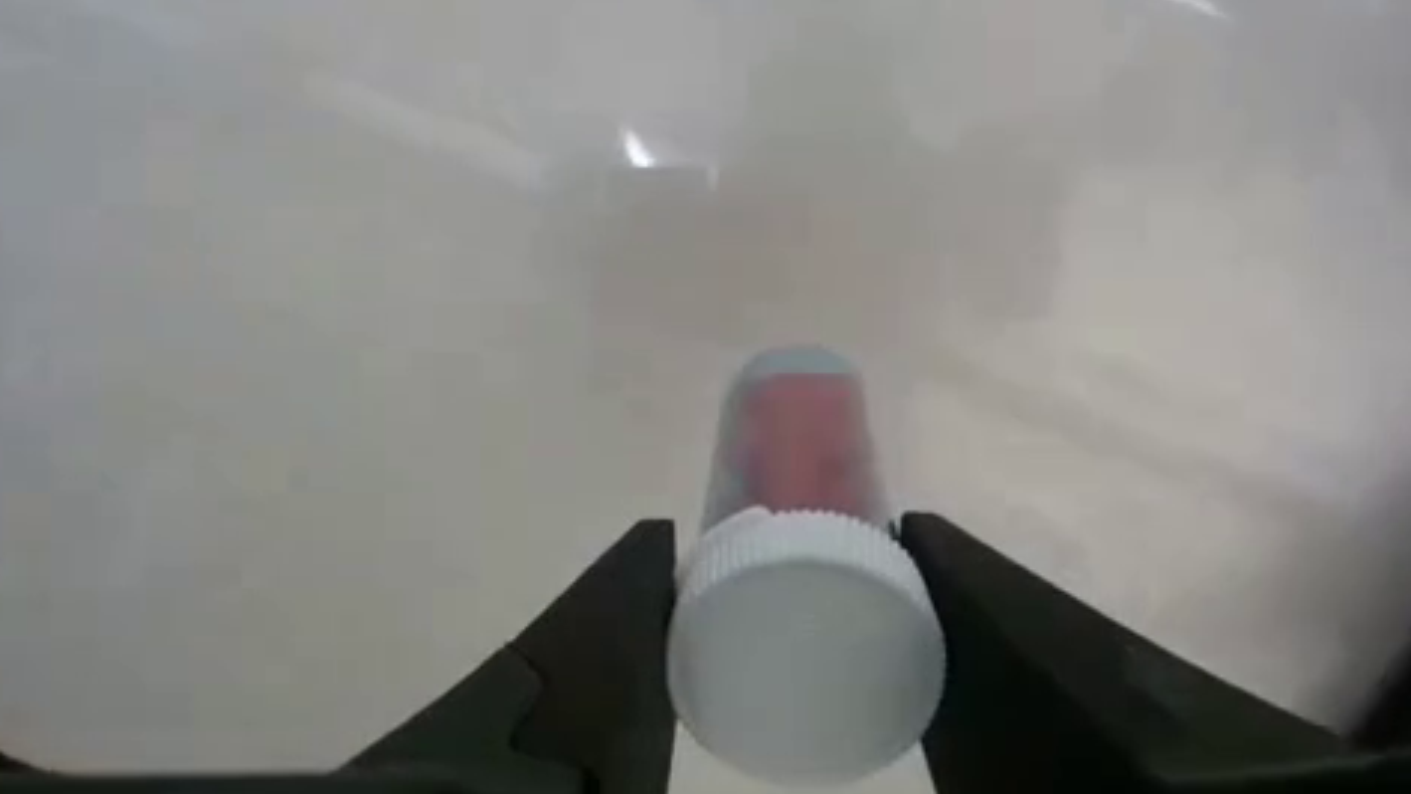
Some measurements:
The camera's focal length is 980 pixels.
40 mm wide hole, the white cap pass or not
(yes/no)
Yes.
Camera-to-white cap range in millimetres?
Roughly 85 mm.
